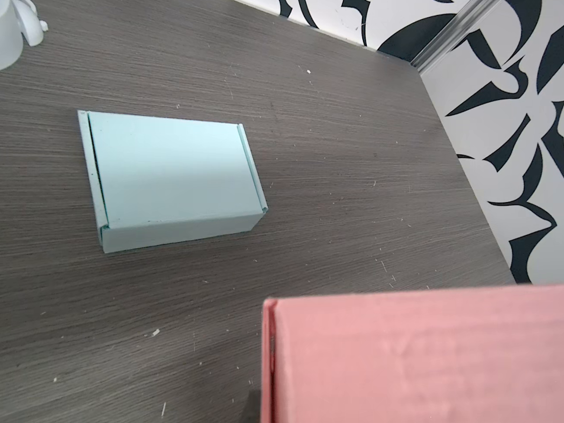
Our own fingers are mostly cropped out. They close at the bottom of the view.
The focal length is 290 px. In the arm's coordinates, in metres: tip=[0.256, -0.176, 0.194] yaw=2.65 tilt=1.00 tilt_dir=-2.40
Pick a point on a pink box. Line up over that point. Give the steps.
Pink box: at (491, 394)
Spot straight below the gripper: (270, 411)
Error right in the picture ≈ 0.023 m
Error up in the picture ≈ 0.003 m
Picture right, in the arm's axes = (cos(yaw), sin(yaw)) = (cos(2.65), sin(2.65)) = (-0.882, 0.472)
Picture up, in the arm's axes = (-sin(yaw), cos(yaw)) = (-0.472, -0.882)
Move = error right × picture right + error up × picture up = 0.023 × (-0.882, 0.472) + 0.003 × (-0.472, -0.882) = (-0.022, 0.008) m
New position = tip + move = (0.256, -0.176) + (-0.022, 0.008) = (0.234, -0.168) m
Length of the move = √((-0.022)² + 0.008²) = 0.023 m
Lined up before moving (within 0.02 m)? 0.023 ≥ 0.02, so no
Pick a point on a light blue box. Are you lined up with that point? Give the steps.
Light blue box: at (174, 180)
Spot straight below the gripper: (270, 411)
Error right in the picture ≈ -0.026 m
Error up in the picture ≈ 0.167 m
Picture right, in the arm's axes = (cos(yaw), sin(yaw)) = (cos(2.65), sin(2.65)) = (-0.882, 0.472)
Picture up, in the arm's axes = (-sin(yaw), cos(yaw)) = (-0.472, -0.882)
Move = error right × picture right + error up × picture up = -0.026 × (-0.882, 0.472) + 0.167 × (-0.472, -0.882) = (-0.056, -0.160) m
New position = tip + move = (0.256, -0.176) + (-0.056, -0.160) = (0.200, -0.336) m
Length of the move = √((-0.056)² + (-0.160)²) = 0.170 m
Lined up (within 0.02 m)? 0.170 ≥ 0.02, so no
